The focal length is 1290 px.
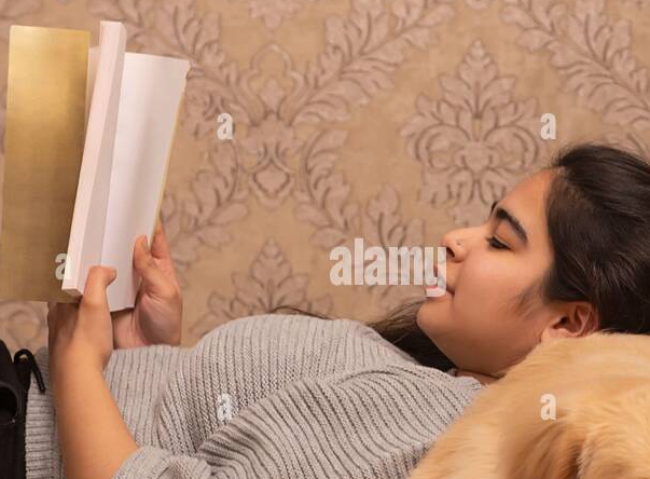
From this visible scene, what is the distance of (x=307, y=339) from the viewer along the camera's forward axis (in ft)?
5.04

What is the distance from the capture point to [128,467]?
134 cm

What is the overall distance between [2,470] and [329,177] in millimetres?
1604

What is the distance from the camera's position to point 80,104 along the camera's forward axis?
1518 millimetres

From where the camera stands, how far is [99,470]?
1.35m

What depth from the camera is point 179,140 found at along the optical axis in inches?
116

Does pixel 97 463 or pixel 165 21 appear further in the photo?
pixel 165 21

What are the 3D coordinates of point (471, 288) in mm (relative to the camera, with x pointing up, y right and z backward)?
(-63, 188, -1651)

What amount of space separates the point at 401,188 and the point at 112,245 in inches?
55.5

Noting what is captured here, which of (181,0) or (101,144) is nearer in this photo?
(101,144)

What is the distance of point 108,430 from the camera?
138 centimetres

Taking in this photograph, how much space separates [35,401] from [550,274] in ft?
2.15

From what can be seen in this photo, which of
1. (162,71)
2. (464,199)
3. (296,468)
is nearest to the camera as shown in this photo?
(296,468)

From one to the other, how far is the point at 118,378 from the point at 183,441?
5.2 inches

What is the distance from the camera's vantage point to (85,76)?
4.99ft

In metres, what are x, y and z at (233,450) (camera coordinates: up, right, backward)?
(-0.23, -0.10, -1.38)

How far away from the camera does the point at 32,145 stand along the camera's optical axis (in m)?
1.50

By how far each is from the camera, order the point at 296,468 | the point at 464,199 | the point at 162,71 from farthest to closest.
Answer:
1. the point at 464,199
2. the point at 162,71
3. the point at 296,468

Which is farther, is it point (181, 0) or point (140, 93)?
point (181, 0)

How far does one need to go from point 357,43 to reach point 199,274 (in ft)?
2.07

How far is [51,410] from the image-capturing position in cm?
149

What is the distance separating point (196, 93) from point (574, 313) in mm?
1508

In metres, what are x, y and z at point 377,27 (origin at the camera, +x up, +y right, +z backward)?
(0.48, 0.12, -2.95)
